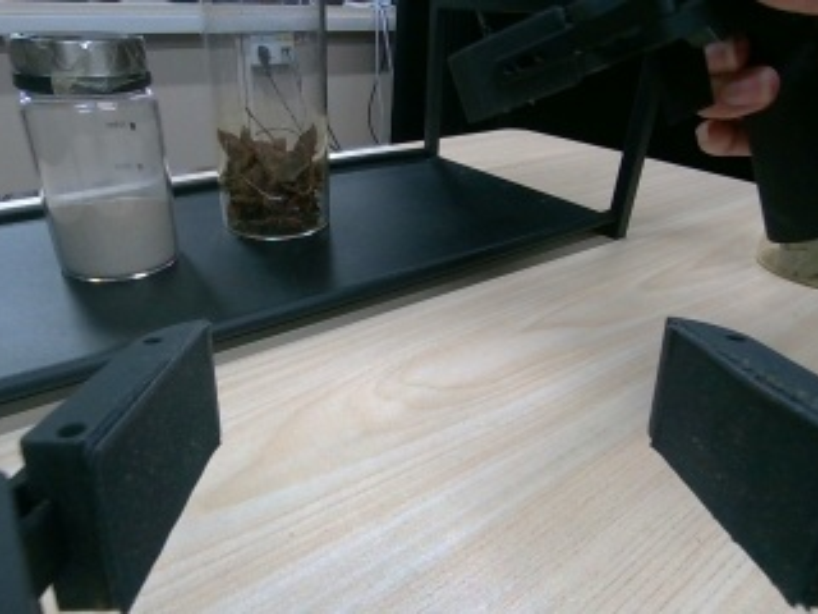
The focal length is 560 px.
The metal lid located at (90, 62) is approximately 2.1 centimetres in width.
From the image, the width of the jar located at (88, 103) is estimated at 5.3 centimetres.
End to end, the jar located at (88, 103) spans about 10.4 centimetres.
